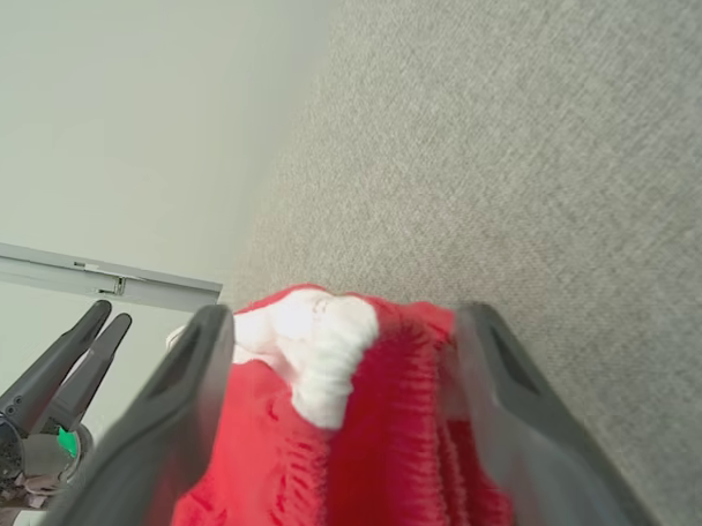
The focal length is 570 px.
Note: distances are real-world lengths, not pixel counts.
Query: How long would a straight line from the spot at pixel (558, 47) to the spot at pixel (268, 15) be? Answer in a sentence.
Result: The estimated distance from the spot at pixel (268, 15) to the spot at pixel (558, 47) is 53.5 cm.
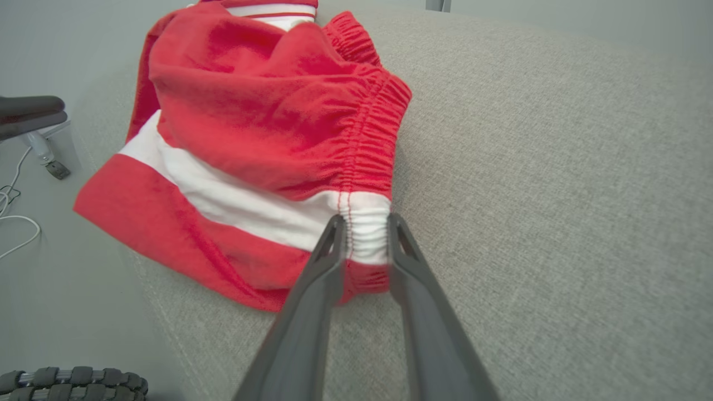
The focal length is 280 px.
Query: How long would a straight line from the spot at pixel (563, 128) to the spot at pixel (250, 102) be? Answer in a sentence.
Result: The estimated distance from the spot at pixel (250, 102) to the spot at pixel (563, 128) is 16.6 cm.
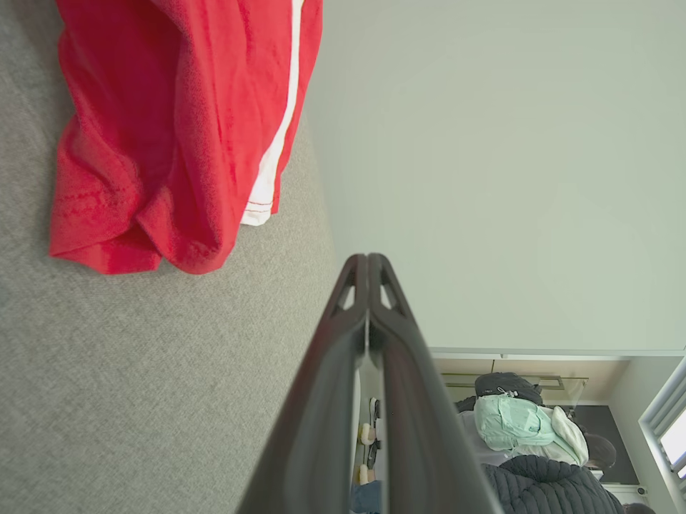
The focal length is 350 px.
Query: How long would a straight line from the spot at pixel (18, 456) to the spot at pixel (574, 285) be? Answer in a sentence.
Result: The estimated distance from the spot at pixel (574, 285) to the spot at pixel (18, 456) is 94.4 cm.
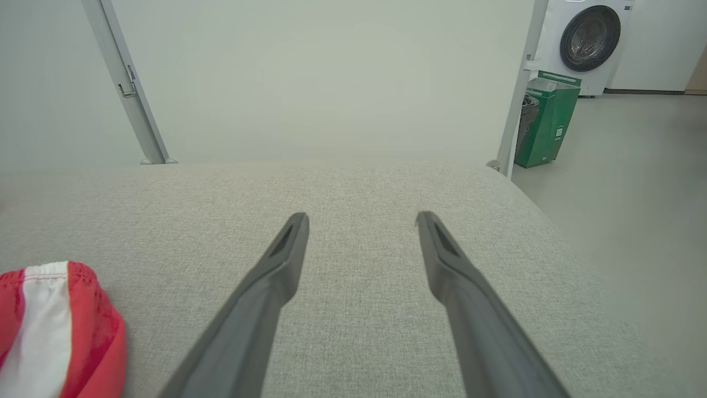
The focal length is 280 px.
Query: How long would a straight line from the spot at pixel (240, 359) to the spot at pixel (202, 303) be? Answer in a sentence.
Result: The estimated distance from the spot at pixel (202, 303) to the spot at pixel (240, 359) is 18.0 cm.
